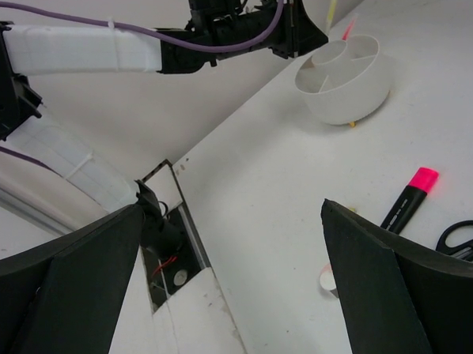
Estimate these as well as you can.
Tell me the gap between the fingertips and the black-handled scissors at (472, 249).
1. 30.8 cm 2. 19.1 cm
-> 1
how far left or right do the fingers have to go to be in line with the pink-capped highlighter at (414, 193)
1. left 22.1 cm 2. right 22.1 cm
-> 2
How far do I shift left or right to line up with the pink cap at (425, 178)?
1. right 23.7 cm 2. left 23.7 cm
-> 1
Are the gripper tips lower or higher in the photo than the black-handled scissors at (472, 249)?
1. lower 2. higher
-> 2
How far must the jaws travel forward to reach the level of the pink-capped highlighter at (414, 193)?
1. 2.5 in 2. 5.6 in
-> 2
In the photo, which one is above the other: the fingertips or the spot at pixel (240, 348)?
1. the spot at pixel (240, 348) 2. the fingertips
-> 2
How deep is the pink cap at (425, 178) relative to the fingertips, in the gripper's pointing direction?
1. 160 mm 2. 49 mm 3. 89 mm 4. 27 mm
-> 1
